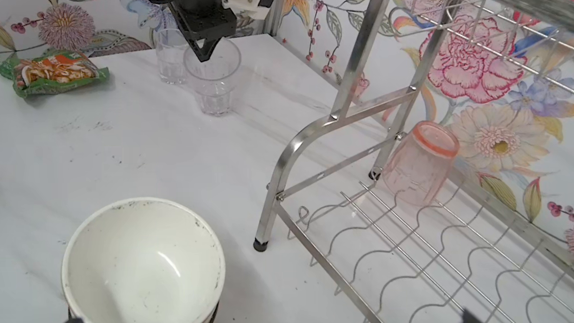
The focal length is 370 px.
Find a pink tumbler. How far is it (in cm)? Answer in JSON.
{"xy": [419, 169], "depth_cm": 44.7}
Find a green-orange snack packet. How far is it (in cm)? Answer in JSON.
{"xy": [53, 72], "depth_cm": 54.7}
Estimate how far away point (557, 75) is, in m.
0.521
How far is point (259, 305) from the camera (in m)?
0.381
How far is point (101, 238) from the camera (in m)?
0.301
